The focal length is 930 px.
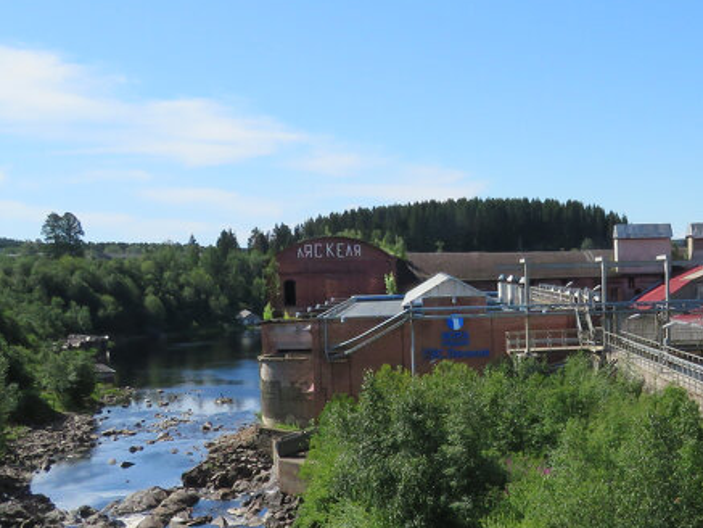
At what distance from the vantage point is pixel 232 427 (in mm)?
62468

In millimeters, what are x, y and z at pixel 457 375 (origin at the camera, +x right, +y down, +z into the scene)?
(3833, 4025, 32976)

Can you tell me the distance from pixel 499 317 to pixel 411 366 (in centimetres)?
495

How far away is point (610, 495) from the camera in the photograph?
1829 cm

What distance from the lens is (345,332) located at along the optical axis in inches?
1899

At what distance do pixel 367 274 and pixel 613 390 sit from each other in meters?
48.1

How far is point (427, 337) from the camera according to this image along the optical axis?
45.4 m

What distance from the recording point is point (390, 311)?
5090 centimetres

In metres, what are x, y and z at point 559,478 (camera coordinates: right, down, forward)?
(4.93, 5.15, 21.43)

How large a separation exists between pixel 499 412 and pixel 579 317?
52.6 ft

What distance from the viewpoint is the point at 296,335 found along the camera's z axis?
2033 inches

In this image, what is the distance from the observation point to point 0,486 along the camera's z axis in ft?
152

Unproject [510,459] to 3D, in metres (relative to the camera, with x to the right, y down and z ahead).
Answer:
(4.65, 5.74, 26.54)

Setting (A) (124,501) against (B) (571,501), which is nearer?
(B) (571,501)

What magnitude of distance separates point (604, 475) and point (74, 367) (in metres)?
64.8

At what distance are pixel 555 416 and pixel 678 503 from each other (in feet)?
41.1

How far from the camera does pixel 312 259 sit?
7821cm

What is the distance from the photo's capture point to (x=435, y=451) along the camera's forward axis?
2567cm

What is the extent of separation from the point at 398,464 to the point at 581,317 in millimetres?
22423
